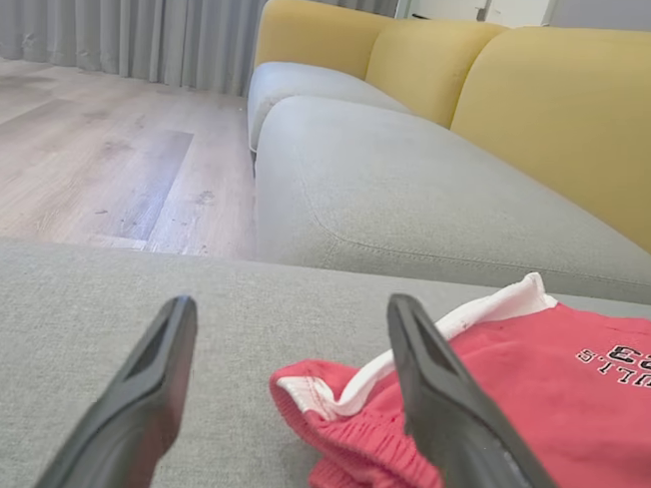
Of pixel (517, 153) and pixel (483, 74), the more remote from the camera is pixel (483, 74).
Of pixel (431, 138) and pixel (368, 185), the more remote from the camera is pixel (431, 138).
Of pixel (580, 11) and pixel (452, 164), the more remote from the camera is pixel (580, 11).
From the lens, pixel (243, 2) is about 3.3 meters away.
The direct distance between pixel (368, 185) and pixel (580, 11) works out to 1.3 meters.
